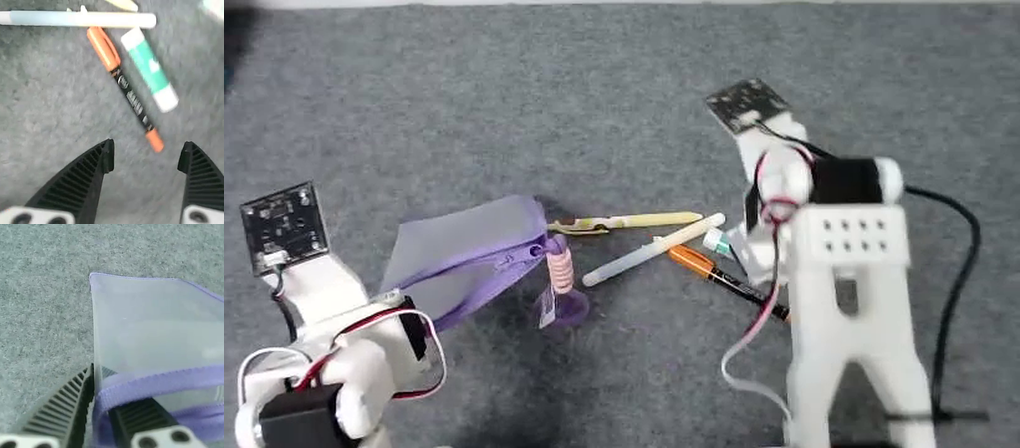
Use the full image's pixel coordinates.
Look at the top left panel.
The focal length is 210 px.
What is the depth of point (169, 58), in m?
0.21
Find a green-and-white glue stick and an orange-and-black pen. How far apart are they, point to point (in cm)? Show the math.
Green-and-white glue stick: at (148, 70), depth ≈ 20.3 cm
Orange-and-black pen: at (125, 91), depth ≈ 21.6 cm
Offset in the image plane ≈ 3.0 cm
Depth offset = 21.6 − 20.3 = 1.3 cm
Distance = √(offset in the image plane² + depth offset²) = √(3.0² + 1.3²) = 3.3 cm
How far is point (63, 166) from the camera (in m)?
0.23
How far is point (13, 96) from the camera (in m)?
0.21
